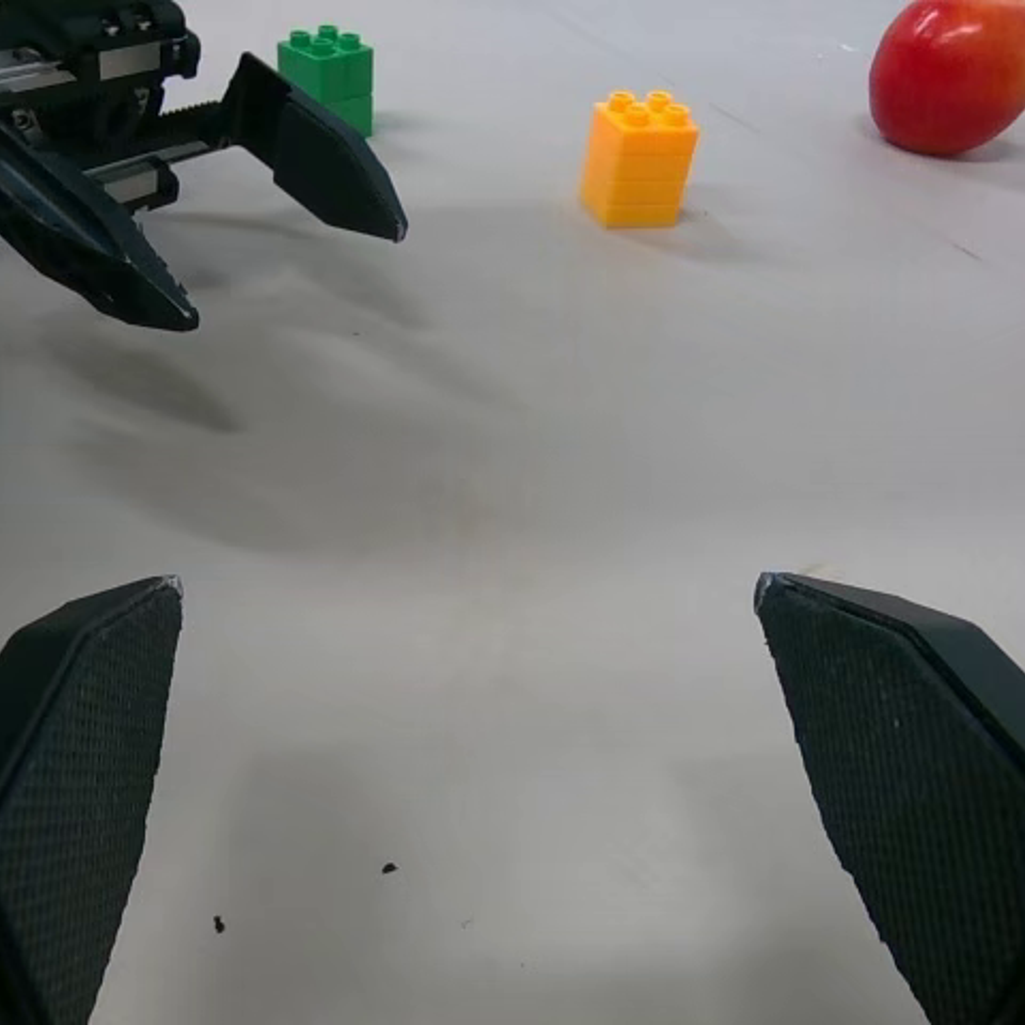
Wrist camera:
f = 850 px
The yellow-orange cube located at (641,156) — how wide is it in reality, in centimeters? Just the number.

4.1

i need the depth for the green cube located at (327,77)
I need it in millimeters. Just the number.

360

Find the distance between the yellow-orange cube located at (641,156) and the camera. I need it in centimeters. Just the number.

31.4

